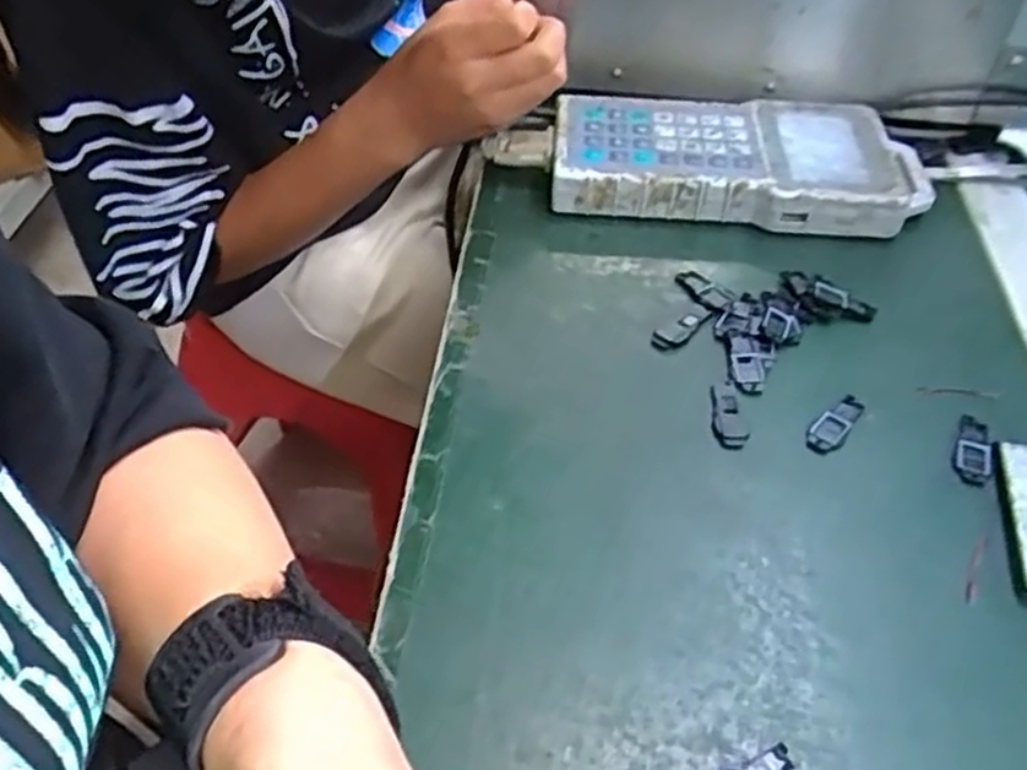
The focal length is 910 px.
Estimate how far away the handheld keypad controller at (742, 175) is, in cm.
55.6
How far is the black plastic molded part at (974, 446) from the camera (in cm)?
41.9
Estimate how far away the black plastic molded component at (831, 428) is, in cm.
42.8
